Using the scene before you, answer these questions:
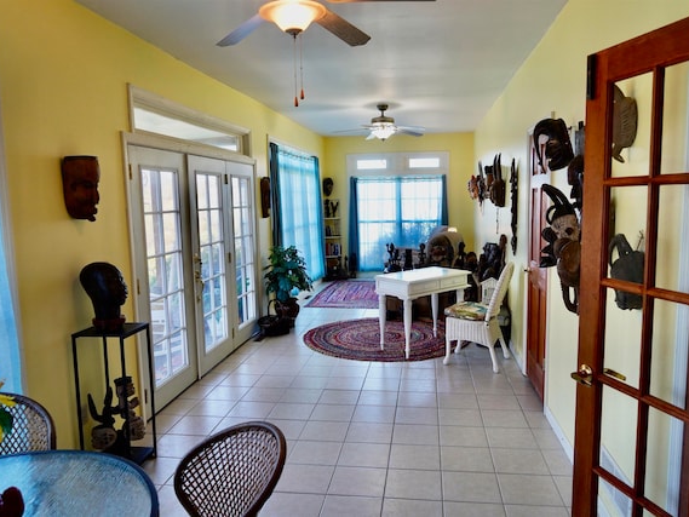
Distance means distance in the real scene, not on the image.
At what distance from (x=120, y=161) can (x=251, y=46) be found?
1.22 meters

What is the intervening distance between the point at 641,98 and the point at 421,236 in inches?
278

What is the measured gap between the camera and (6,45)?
7.39 feet

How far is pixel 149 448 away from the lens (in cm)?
297

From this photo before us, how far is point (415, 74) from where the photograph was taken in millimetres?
4285

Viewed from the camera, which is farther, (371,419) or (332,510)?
(371,419)

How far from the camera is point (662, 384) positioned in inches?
63.3

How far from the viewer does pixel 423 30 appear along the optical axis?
3.16m

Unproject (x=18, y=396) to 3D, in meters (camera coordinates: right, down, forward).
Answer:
(-1.26, 0.53, 1.91)

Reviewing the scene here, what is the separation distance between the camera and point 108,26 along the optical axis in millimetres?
2979

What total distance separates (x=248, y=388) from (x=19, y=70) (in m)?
2.68

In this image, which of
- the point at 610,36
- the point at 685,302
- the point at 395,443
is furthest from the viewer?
the point at 395,443

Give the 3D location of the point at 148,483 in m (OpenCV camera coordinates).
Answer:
(-0.58, 0.67, 1.46)

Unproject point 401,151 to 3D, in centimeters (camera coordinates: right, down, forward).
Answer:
(103, -193, 873)

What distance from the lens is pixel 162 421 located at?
11.2 ft

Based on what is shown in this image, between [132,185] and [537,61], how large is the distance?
9.83 feet

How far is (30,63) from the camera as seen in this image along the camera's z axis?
2395 millimetres

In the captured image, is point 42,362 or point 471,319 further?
point 471,319

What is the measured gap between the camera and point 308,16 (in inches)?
85.8

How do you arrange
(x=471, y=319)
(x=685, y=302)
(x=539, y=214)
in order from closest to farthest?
1. (x=685, y=302)
2. (x=539, y=214)
3. (x=471, y=319)

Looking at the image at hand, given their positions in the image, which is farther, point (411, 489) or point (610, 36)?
point (411, 489)

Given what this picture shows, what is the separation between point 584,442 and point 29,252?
102 inches

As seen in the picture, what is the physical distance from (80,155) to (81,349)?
109cm
